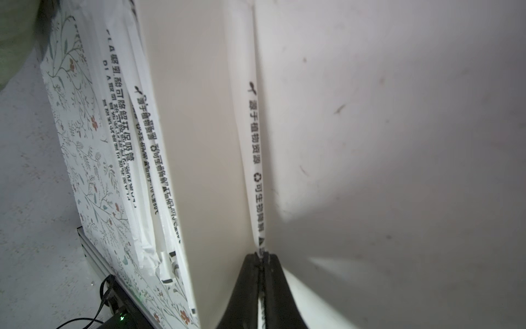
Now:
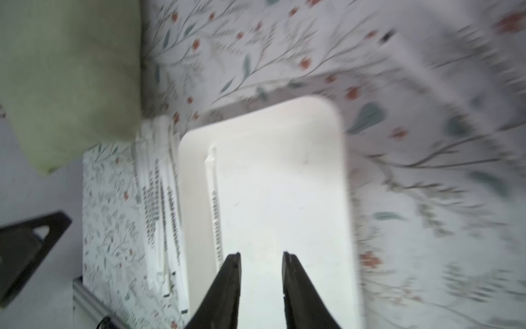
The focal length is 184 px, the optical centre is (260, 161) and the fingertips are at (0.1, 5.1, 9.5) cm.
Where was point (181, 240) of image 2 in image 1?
[174, 202]
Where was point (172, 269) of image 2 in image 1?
[169, 246]
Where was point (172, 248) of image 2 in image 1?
[165, 212]
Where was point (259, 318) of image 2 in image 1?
out of view
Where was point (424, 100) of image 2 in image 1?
out of view
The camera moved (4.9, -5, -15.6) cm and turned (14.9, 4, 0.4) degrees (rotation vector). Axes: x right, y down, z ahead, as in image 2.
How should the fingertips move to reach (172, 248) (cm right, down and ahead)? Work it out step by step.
In image 1: (165, 212)
Lens distortion: small
Without the rotation = (165, 212) rotated by (-14.9, -4, -0.4) degrees = (136, 274)
Disparity in x = 136 - 172 = -36 px
Pixels from centre = 136 - 260 = -124 px
Depth = (focal length · move right - pixels from centre · move ahead) / disparity = (184 · 4.9 - (-124) · (-15.6)) / (-36) = (901.6 - 1934.4) / (-36) = -1032.8 / (-36) = 28.7 cm
Right of the camera ≈ -13.7 cm
Down from the camera ≈ 12.6 cm
From the fingertips = (right, down, depth) - fingertips = (-13.7, 12.6, 28.7) - (0.1, 5.1, 9.5) = (-13.8, 7.5, 19.2) cm
Would closing now pinch that exact spot? no
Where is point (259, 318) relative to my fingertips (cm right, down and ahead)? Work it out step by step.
In image 1: out of view, so can't triangulate
Depth by eye ≈ 21.5 cm
Right of the camera ≈ -0.2 cm
Down from the camera ≈ 17.1 cm
From the fingertips = (right, down, depth) - fingertips = (-0.2, 17.1, 21.5) - (0.1, 5.1, 9.5) = (-0.3, 12.0, 12.0) cm
Would closing now pinch that exact spot? no
